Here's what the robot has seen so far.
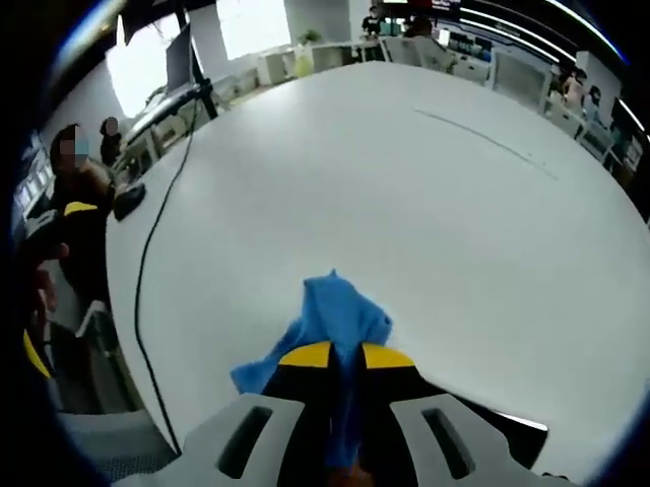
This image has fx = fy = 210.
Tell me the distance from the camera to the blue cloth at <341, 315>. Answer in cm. 11.2 centimetres
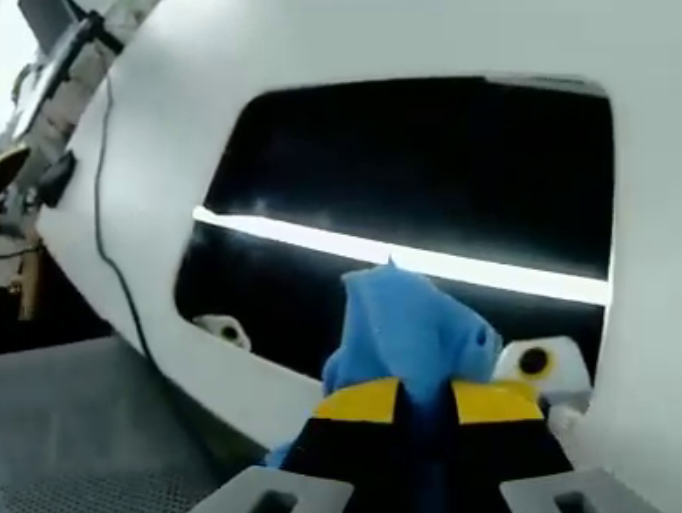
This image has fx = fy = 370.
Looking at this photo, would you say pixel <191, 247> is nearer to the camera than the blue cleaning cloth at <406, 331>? no
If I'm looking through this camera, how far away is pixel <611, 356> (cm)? 10.3 centimetres
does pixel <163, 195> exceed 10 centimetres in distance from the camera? yes
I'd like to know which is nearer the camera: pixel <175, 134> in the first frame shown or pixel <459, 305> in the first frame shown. pixel <459, 305> in the first frame shown
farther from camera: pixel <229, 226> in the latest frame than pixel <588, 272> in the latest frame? yes
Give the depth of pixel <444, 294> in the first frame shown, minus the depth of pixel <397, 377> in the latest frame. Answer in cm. 3.9 centimetres
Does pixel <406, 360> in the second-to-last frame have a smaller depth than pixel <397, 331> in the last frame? yes
